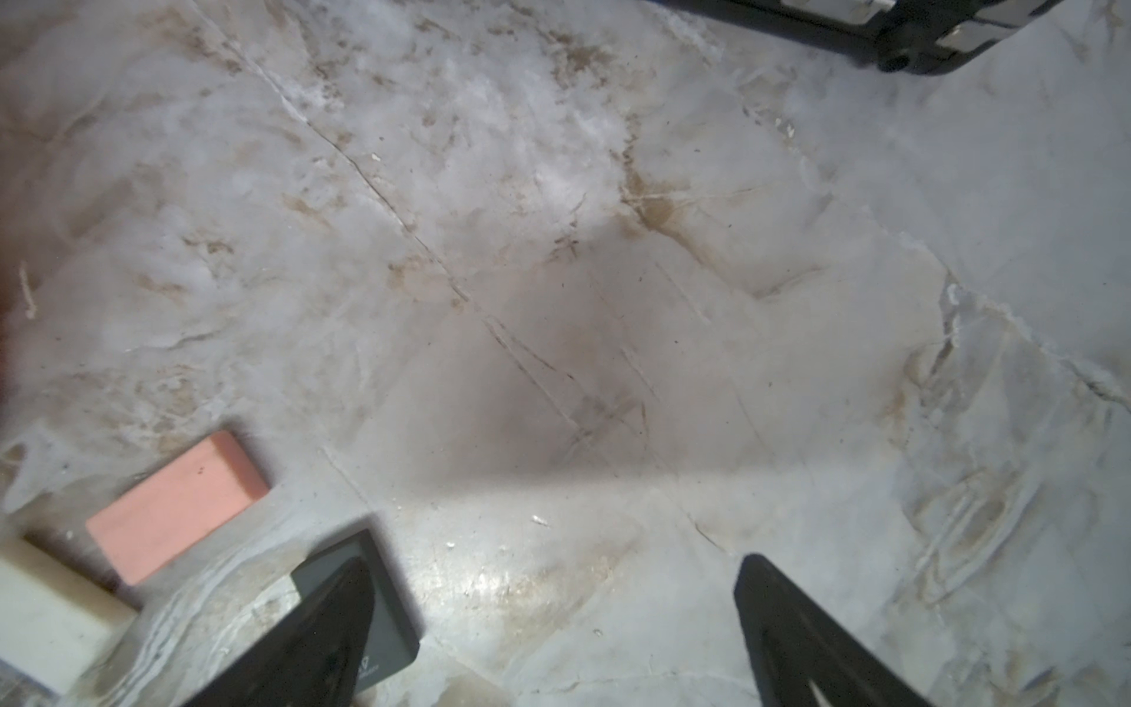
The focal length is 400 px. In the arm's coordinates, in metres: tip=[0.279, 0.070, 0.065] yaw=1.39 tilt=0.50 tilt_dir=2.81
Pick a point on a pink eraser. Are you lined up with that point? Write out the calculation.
Pink eraser: pixel (178, 505)
Spot straight below the gripper: (548, 502)
Gap right in the picture ≈ -0.120 m
Gap up in the picture ≈ 0.006 m
Picture right, in the arm's axes = (cos(yaw), sin(yaw)) = (cos(1.39), sin(1.39)) = (0.180, 0.984)
Picture up, in the arm's axes = (-sin(yaw), cos(yaw)) = (-0.984, 0.180)
Move = gap right × picture right + gap up × picture up = -0.120 × (0.180, 0.984) + 0.006 × (-0.984, 0.180) = (-0.028, -0.117) m
Target = tip + move = (0.279, 0.070) + (-0.028, -0.117) = (0.251, -0.047) m
Length of the move = √((-0.028)² + (-0.117)²) = 0.120 m
Lined up (within 0.02 m)? 0.120 ≥ 0.02, so no
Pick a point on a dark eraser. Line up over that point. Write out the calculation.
Dark eraser: pixel (391, 611)
Spot straight below the gripper: (548, 502)
Gap right in the picture ≈ -0.053 m
Gap up in the picture ≈ -0.030 m
Picture right, in the arm's axes = (cos(yaw), sin(yaw)) = (cos(1.39), sin(1.39)) = (0.180, 0.984)
Picture up, in the arm's axes = (-sin(yaw), cos(yaw)) = (-0.984, 0.180)
Move = gap right × picture right + gap up × picture up = -0.053 × (0.180, 0.984) + (-0.030) × (-0.984, 0.180) = (0.020, -0.058) m
Target = tip + move = (0.279, 0.070) + (0.020, -0.058) = (0.299, 0.012) m
Length of the move = √(0.020² + (-0.058)²) = 0.061 m
Lined up before the move (within 0.02 m)? 0.061 ≥ 0.02, so no
